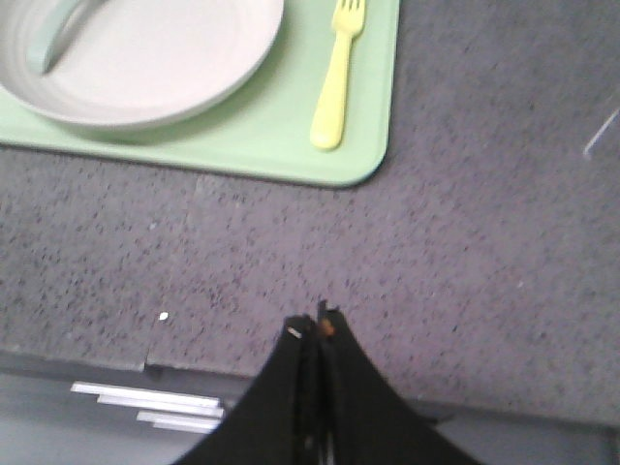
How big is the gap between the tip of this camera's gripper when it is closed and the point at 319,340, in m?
0.02

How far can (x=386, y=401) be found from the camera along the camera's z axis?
0.08 metres

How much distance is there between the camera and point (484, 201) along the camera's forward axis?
0.32 m

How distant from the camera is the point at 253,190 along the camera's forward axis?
32.6cm

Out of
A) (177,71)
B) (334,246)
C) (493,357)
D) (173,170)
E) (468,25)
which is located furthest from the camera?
(468,25)

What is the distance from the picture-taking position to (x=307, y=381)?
0.279ft

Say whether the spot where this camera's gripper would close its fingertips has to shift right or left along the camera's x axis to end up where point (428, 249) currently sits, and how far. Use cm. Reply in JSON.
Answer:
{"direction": "right", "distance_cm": 7.5}

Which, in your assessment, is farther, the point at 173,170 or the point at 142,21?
the point at 142,21

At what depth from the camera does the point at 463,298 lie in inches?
11.51

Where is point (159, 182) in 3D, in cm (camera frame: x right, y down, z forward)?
(-10.1, -2.6, 32.9)

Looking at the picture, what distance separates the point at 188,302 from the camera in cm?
29.0

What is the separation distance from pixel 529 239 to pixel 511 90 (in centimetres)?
12.7

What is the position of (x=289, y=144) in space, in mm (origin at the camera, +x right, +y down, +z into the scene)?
(-13, -55, 342)

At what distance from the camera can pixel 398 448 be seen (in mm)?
63

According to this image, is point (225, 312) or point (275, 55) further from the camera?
point (275, 55)

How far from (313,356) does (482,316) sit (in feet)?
0.73

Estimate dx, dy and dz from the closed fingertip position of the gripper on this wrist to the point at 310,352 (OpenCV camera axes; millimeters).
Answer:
(-2, -6, -23)

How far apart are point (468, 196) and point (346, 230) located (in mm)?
88

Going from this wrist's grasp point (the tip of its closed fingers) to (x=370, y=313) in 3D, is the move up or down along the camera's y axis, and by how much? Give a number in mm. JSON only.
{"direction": "down", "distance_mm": 24}

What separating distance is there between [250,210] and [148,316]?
0.300ft

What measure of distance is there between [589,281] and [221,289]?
0.23 metres

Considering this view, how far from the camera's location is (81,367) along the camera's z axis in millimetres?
287

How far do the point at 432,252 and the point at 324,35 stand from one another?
0.20 metres

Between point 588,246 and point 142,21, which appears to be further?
point 142,21

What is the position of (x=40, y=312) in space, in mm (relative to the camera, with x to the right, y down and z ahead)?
(-159, 54, 287)

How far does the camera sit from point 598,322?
0.29m

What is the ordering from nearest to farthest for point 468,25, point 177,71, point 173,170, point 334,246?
1. point 334,246
2. point 173,170
3. point 177,71
4. point 468,25
